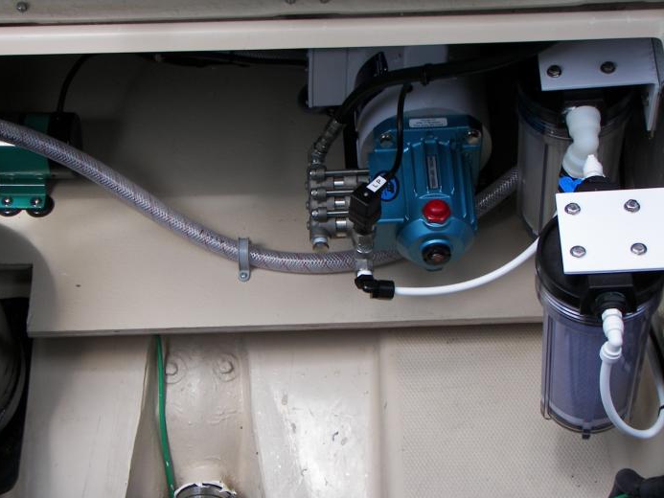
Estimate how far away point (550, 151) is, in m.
1.726
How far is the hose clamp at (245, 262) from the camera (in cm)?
199.9
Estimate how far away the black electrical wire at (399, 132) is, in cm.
186.7
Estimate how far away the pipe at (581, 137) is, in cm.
164.9
